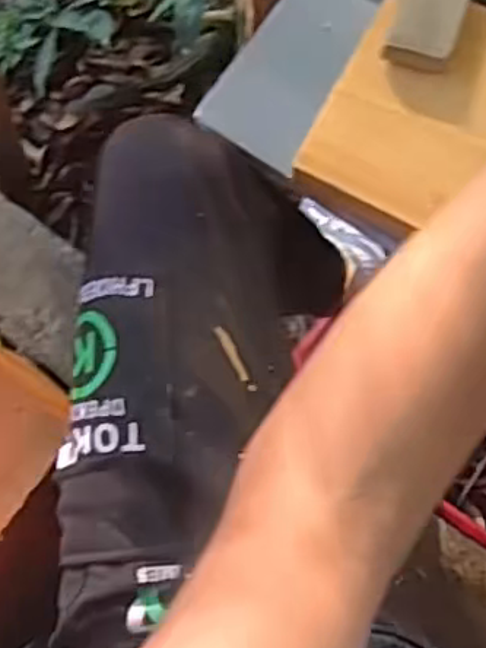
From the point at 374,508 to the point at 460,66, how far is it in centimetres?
37.9

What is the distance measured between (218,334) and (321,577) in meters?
0.272

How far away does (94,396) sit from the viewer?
1.569 ft

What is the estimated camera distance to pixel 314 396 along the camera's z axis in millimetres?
252

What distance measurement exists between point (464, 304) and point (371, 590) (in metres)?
0.082

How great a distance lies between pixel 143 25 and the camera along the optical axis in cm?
105.3

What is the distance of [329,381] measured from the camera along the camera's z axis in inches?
9.95

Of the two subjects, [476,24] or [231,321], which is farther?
[476,24]

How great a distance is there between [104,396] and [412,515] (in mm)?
254

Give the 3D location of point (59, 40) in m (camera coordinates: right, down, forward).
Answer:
(-0.218, -0.336, 0.989)

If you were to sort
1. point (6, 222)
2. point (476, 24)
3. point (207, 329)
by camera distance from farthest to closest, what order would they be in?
point (6, 222) → point (476, 24) → point (207, 329)

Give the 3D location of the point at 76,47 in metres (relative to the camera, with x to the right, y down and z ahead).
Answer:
(-0.203, -0.337, 1.019)

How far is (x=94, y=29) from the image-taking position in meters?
0.920

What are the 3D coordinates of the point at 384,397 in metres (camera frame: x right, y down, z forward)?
(0.040, 0.020, 0.243)

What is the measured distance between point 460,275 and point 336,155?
0.282m

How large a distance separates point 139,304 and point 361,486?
26.0 centimetres

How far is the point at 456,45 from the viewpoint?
540mm

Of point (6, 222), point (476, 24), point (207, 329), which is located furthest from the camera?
point (6, 222)

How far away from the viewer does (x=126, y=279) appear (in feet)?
1.580

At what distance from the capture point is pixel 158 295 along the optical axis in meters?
0.479

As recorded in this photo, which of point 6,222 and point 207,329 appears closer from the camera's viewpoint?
point 207,329

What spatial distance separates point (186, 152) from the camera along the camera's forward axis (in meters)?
0.484
